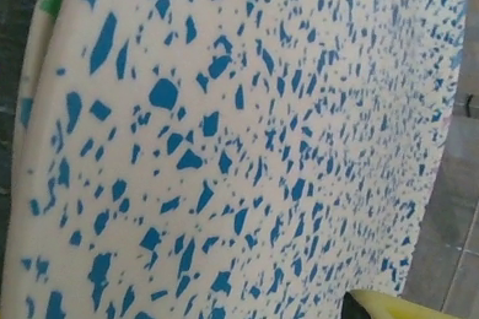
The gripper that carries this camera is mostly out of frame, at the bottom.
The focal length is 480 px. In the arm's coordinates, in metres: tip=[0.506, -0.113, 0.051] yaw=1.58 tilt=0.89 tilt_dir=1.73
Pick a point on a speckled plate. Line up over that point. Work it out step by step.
Speckled plate: pixel (238, 125)
Spot straight below the gripper: (152, 287)
Offset right in the picture ≈ 0.031 m
Offset up in the picture ≈ 0.028 m
Picture right, in the arm's axes = (cos(yaw), sin(yaw)) = (cos(1.58), sin(1.58)) = (-0.009, 1.000)
Picture up, in the arm's axes = (-sin(yaw), cos(yaw)) = (-1.000, -0.009)
Move = offset right × picture right + offset up × picture up = 0.031 × (-0.009, 1.000) + 0.028 × (-1.000, -0.009) = (-0.028, 0.031) m
Goal = tip + move = (0.506, -0.113) + (-0.028, 0.031) = (0.478, -0.082) m
Distance to move = √((-0.028)² + 0.031²) = 0.042 m
Lined up before the move (within 0.02 m)? 0.042 ≥ 0.02, so no
